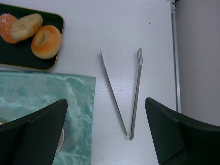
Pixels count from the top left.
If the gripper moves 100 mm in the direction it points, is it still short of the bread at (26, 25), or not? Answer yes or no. Yes
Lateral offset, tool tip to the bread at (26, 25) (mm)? Left 200 mm
